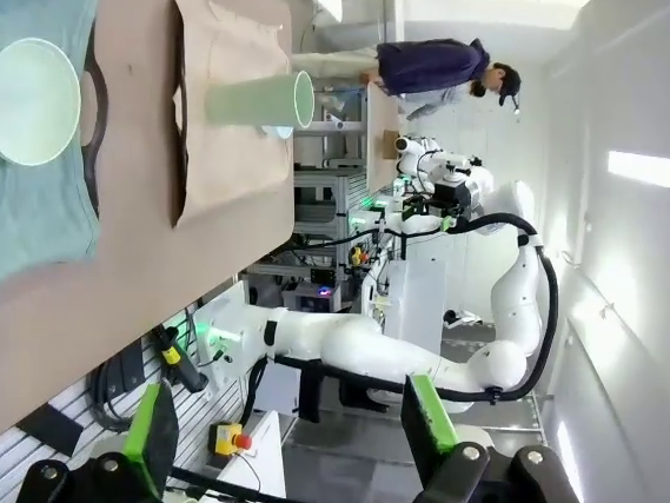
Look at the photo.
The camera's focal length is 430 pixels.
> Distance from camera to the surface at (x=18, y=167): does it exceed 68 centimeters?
No.
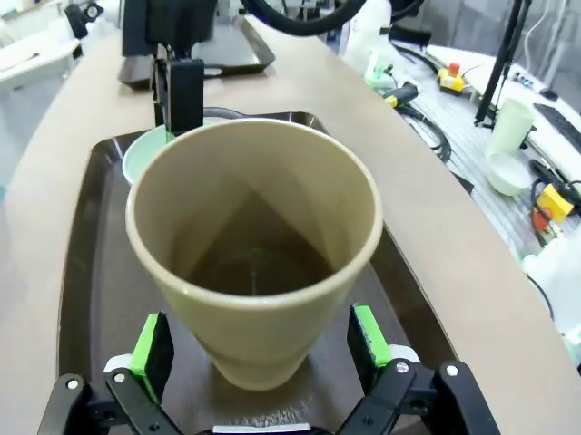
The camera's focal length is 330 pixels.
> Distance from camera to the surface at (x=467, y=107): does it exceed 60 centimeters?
Yes.
